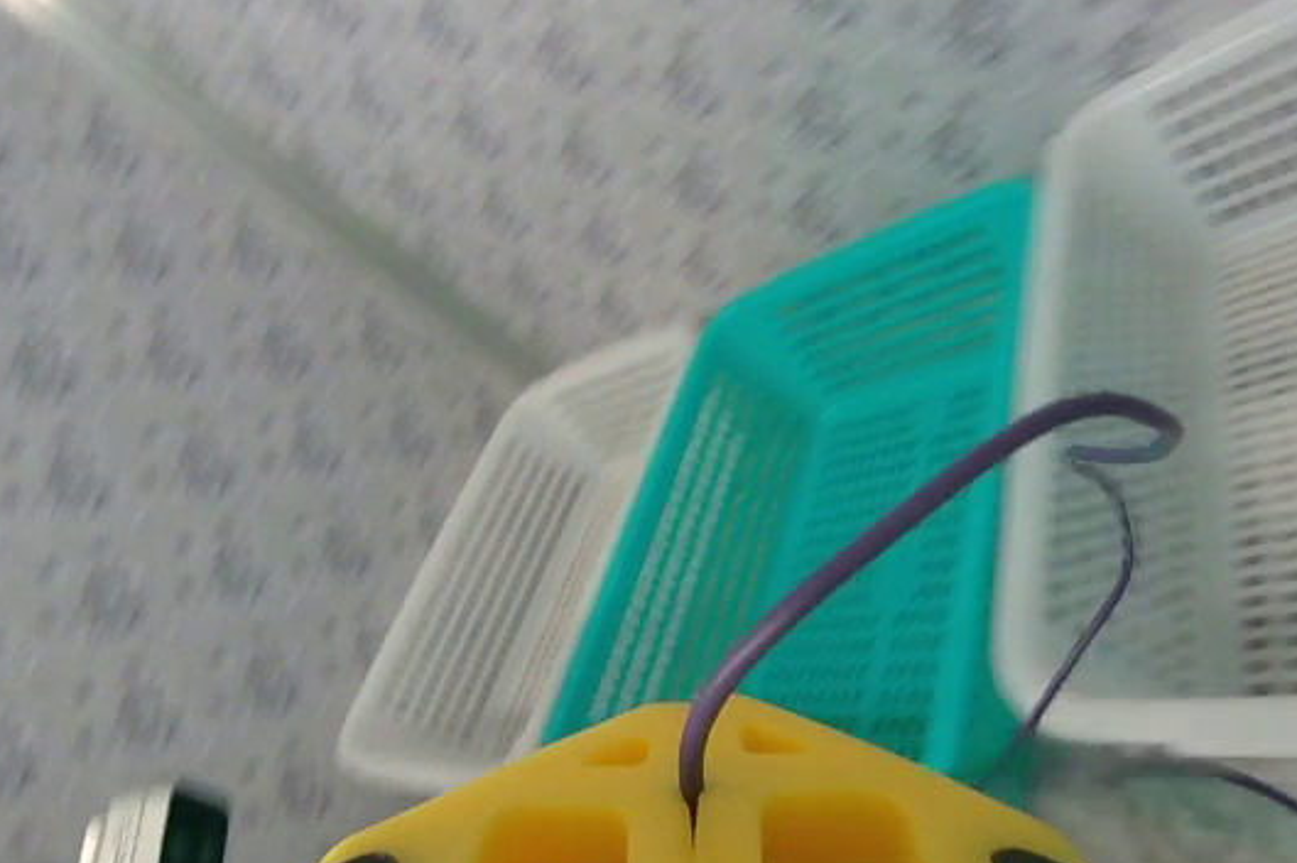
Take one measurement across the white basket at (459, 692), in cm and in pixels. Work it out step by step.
Actual size ≈ 35.8 cm
Edges: (411, 791), (637, 339)
Size in the image = sqrt((637 - 411)^2 + (791 - 339)^2) = 505 px
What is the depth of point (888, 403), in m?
0.646
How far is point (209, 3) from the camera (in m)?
0.696
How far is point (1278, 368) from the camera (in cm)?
44.5
